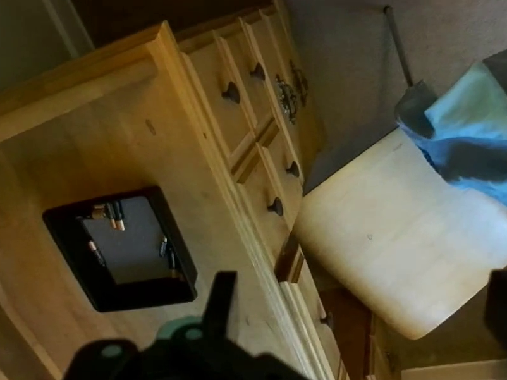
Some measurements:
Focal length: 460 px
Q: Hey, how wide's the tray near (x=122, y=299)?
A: 174 mm.
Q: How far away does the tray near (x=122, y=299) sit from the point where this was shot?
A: 694 mm.
